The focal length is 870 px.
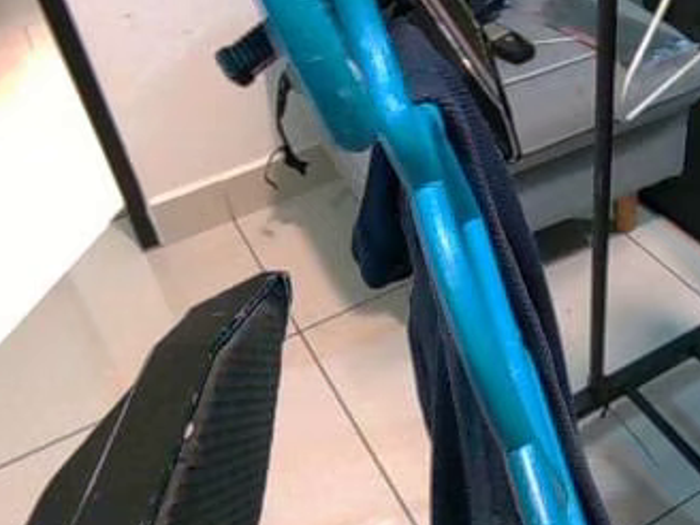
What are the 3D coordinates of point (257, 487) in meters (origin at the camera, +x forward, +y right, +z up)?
(0.097, -0.010, -0.024)

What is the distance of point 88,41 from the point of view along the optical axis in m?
1.202

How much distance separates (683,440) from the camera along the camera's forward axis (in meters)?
1.033

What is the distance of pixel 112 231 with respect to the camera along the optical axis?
4.963ft

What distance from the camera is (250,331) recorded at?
99mm

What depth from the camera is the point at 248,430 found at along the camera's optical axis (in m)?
0.093

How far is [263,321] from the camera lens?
10.3 centimetres

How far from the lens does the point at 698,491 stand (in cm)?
101.6

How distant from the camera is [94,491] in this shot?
7.9 cm

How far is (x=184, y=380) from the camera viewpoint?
9.0 cm
